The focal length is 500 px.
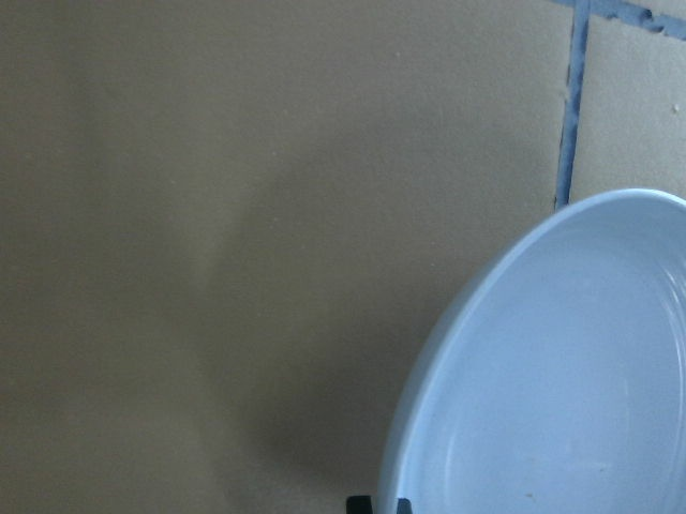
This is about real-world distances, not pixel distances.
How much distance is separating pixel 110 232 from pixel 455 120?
0.138 m

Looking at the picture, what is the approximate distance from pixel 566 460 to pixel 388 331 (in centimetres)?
9.0

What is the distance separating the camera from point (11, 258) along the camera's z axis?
5.79 inches

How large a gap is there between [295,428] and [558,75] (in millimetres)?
192

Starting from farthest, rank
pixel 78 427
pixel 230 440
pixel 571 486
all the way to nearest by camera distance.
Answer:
pixel 571 486 > pixel 230 440 > pixel 78 427

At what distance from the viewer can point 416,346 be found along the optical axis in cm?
21.2

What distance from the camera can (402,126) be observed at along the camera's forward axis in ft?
0.641

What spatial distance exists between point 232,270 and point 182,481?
0.078m

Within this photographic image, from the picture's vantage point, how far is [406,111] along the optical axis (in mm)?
195

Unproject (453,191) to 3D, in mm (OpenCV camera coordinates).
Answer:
(47, -29, 210)

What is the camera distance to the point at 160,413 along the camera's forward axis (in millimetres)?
172

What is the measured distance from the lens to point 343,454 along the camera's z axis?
0.205 meters

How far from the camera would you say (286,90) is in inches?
6.87

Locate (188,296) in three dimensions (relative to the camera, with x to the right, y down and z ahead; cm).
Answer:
(-5.3, 1.3, 17.0)

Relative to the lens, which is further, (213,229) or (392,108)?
(392,108)

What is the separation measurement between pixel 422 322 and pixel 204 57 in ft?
0.433

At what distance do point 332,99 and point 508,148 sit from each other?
0.085m

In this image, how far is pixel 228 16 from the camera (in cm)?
16.3

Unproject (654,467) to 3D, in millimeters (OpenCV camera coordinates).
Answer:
(139, 93, 221)

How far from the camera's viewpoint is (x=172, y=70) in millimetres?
158

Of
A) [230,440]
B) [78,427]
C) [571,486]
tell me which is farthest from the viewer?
[571,486]

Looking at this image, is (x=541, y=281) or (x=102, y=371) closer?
(x=102, y=371)

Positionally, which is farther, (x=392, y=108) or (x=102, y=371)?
(x=392, y=108)
